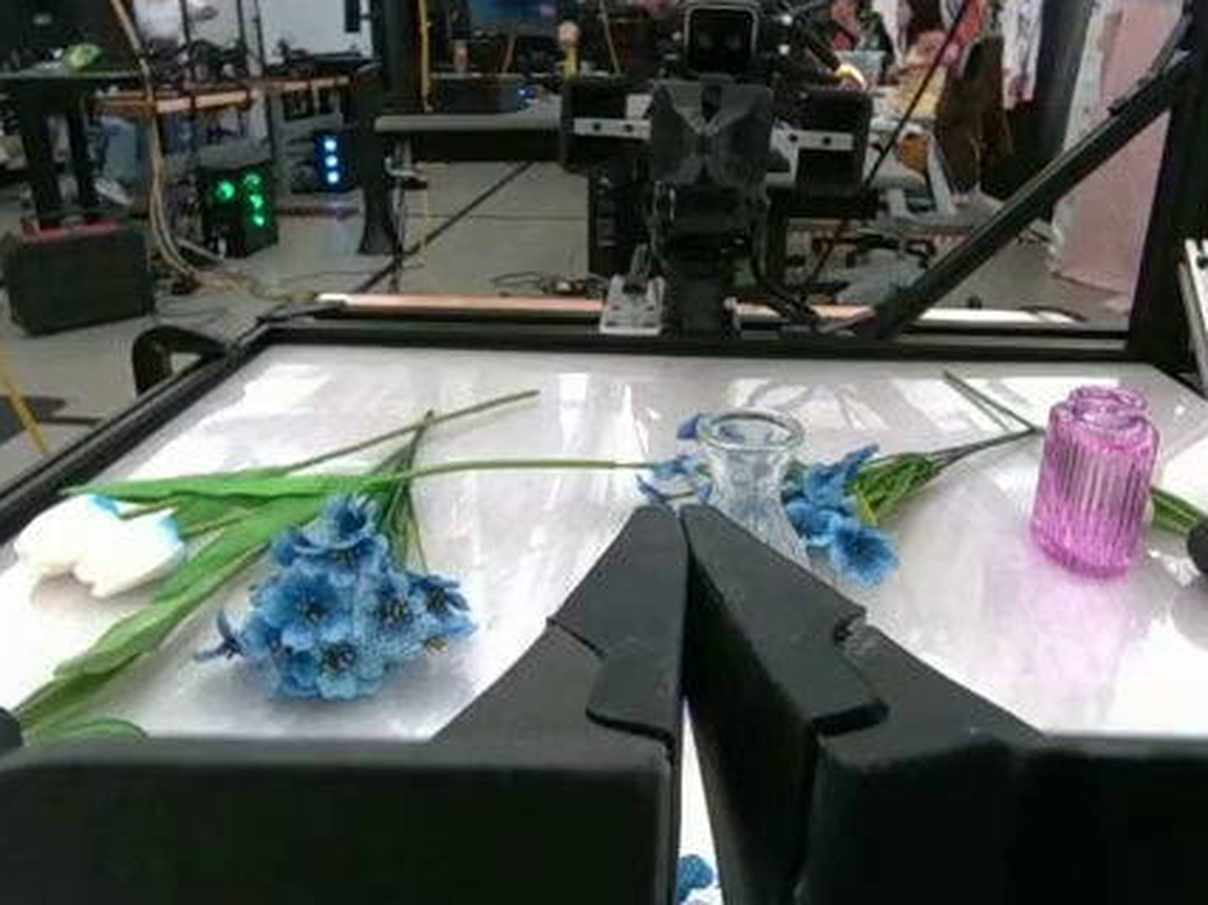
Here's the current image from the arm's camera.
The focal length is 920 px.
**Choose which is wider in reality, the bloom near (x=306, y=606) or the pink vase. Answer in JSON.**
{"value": "pink vase"}

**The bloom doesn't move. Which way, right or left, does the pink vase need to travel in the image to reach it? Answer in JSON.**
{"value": "left"}

